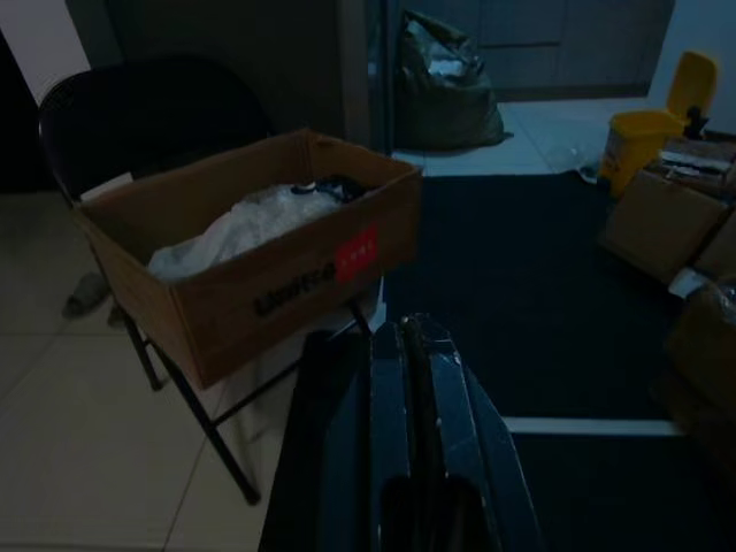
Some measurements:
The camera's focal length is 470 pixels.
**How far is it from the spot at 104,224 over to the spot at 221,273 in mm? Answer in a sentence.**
The actual distance between the spot at 104,224 and the spot at 221,273 is close to 306 mm.

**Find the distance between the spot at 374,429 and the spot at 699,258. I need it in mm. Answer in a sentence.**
Measured in 3D, the distance from the spot at 374,429 to the spot at 699,258 is 1351 mm.

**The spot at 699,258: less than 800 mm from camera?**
no

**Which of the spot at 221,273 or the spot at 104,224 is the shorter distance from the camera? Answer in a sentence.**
Of the spot at 221,273 and the spot at 104,224, the lower depth value goes to the spot at 221,273.

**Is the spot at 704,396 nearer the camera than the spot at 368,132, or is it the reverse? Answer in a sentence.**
Comparing how far the spot at 704,396 and the spot at 368,132 are from the camera, the nearer is the spot at 704,396.

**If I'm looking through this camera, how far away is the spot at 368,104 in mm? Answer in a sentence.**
Along the camera's viewing axis, the spot at 368,104 is 1019 mm out.

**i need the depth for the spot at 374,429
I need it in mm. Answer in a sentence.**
The camera is separated from the spot at 374,429 by 70 mm.

